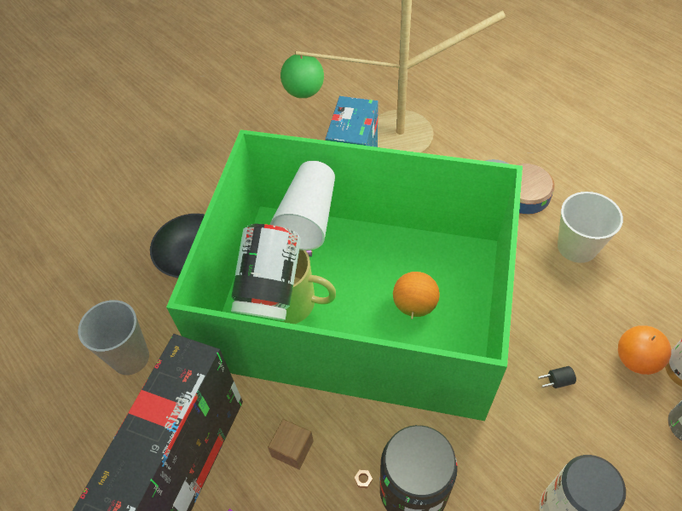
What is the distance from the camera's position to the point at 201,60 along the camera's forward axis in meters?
1.287

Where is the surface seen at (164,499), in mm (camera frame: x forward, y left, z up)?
(712, 193, -268)

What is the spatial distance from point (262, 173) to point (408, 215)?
234 millimetres

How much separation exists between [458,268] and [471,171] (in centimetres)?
16.3

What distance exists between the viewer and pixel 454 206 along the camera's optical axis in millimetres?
963

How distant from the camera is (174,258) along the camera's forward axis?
1014mm

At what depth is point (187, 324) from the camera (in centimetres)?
80.0

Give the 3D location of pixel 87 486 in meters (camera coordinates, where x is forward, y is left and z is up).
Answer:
(0.662, 0.259, -0.237)

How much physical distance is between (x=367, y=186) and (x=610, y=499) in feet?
1.711

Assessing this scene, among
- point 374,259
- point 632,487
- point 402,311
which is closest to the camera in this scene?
point 632,487

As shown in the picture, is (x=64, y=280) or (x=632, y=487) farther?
(x=64, y=280)

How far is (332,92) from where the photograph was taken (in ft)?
4.004

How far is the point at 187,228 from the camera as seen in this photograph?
1.036m

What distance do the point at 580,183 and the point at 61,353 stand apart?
2.792 feet

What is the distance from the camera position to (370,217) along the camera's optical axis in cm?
102.9

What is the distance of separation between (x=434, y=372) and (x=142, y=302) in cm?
46.5

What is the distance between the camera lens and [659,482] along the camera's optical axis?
2.624 ft

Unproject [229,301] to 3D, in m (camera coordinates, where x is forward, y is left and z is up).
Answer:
(0.968, 0.166, -0.068)

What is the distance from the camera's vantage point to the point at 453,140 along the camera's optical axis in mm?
1139

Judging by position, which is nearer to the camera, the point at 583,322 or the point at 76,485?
the point at 76,485

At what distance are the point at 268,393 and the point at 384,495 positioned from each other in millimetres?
222

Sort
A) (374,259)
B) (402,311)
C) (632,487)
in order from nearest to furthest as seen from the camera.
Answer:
1. (632,487)
2. (402,311)
3. (374,259)
